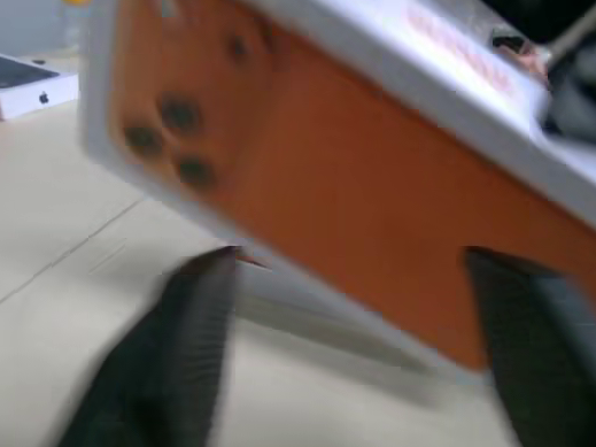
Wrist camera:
Question: How far into the scene is the spot at pixel (60,244), counting from the camera?
[A] 11.8 inches
[B] 5.7 inches
Answer: A

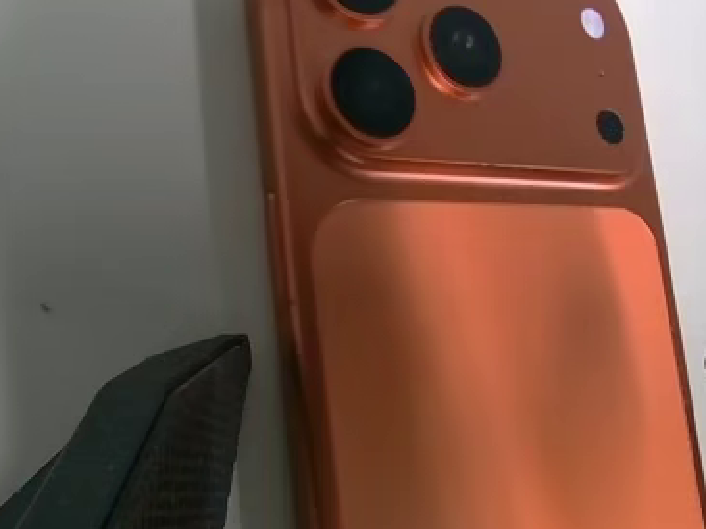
Question: How far into the scene is the spot at pixel (447,8), counting from the camera?
[A] 4.6 inches
[B] 2.8 inches
Answer: A

